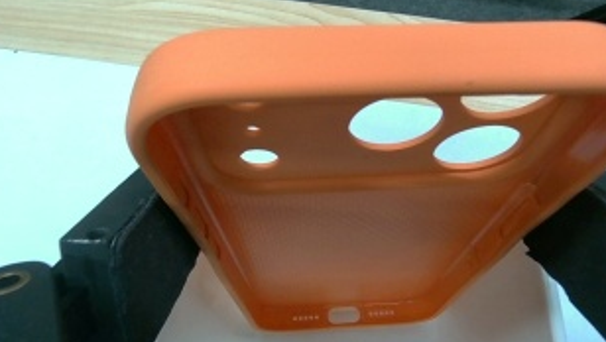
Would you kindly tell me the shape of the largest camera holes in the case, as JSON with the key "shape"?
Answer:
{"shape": "round"}
Is the clamped orange phone case seen at [382, 197] nearer than 200 millimetres to the camera or not?
Answer:
yes
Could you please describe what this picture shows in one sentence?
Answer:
An orange phone case with camera cutouts is seen up close between the black jaws of a gripper, with a white surface and light wood grain behind it.
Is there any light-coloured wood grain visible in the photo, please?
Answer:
Yes, there is light wood grain near the top.
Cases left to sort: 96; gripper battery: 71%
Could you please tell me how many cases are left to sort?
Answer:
96 cases
